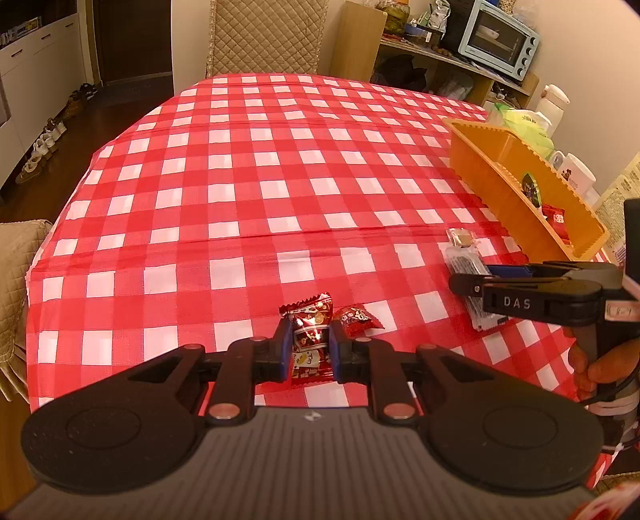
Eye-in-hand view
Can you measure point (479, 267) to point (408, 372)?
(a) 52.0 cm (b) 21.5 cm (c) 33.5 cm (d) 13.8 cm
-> b
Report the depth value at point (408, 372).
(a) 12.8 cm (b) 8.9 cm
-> b
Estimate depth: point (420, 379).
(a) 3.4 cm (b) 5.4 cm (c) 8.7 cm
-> c
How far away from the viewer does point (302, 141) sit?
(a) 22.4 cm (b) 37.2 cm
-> b
